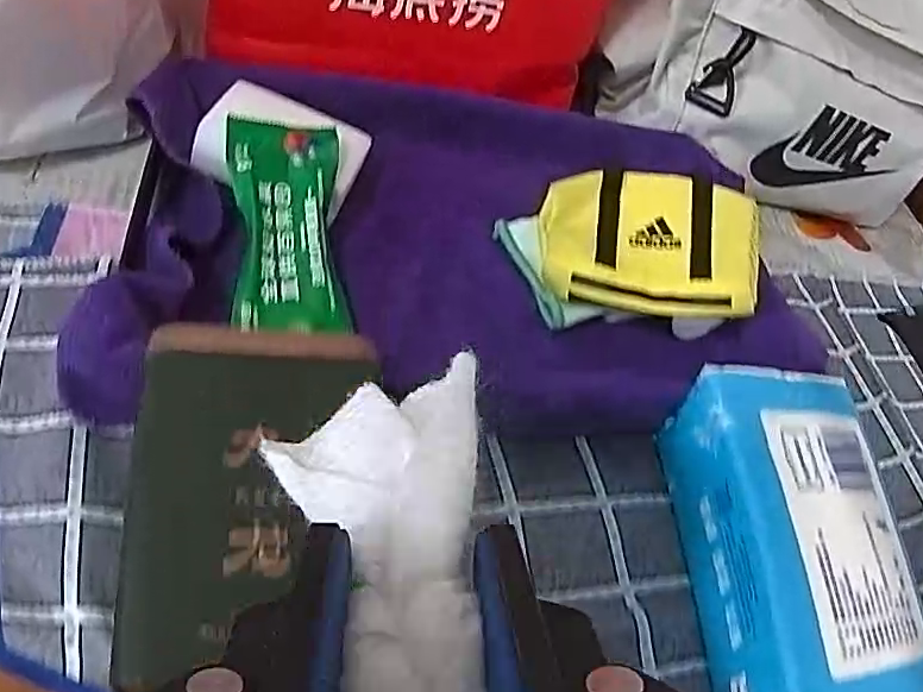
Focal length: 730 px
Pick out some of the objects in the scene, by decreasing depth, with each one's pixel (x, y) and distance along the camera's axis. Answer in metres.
purple towel: [425, 276]; 0.353 m
yellow pouch: [665, 245]; 0.338 m

